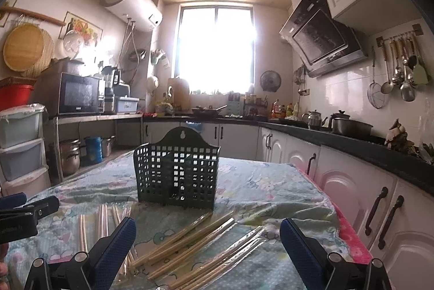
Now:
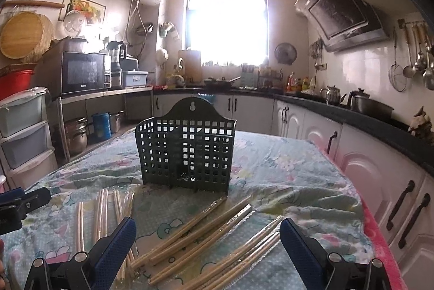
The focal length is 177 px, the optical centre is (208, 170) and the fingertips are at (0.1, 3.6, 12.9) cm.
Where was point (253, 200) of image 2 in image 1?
[235, 214]
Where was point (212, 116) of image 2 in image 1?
[200, 144]
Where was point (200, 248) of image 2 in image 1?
[190, 251]
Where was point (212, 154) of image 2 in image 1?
[200, 176]
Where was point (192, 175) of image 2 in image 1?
[182, 194]
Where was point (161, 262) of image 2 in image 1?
[158, 262]
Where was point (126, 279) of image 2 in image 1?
[128, 275]
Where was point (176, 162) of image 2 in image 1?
[168, 184]
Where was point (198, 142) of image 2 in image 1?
[187, 166]
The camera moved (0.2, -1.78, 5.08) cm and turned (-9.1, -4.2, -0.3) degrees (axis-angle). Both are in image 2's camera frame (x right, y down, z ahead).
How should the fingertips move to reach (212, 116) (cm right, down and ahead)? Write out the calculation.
Same point in image 1: (200, 144)
Lens distortion: small
Corrected for the turn = (200, 144) rotated by (9.1, 4.2, 0.3) degrees = (213, 114)
Parallax in y = 114 − 116 = -2 px, too small to triangulate
Depth by eye ≈ 33.4 cm
Right of the camera ≈ 0.8 cm
Down from the camera ≈ -10.5 cm
From the fingertips = (right, down, depth) − fingertips = (0.8, -10.5, 33.4) − (0.1, 3.6, 12.9) = (0.7, -14.1, 20.5) cm
Between the fingers? no
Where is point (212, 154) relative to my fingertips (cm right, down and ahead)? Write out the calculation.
Same point in image 1: (200, 176)
Lens distortion: small
Corrected for the turn = (200, 176) rotated by (9.1, 4.2, 0.3) degrees = (213, 148)
Parallax in y = 148 − 154 = -6 px, too small to triangulate
Depth by eye ≈ 29.1 cm
Right of the camera = (x − centre x) × depth / focal length = (212 − 208) × 29.1 / 177 = 0.7 cm
Down from the camera = (y − centre y) × depth / focal length = (154 − 170) × 29.1 / 177 = -2.6 cm
From the fingertips = (right, down, depth) − fingertips = (0.7, -2.6, 29.1) − (0.1, 3.6, 12.9) = (0.6, -6.2, 16.2) cm
Between the fingers? no
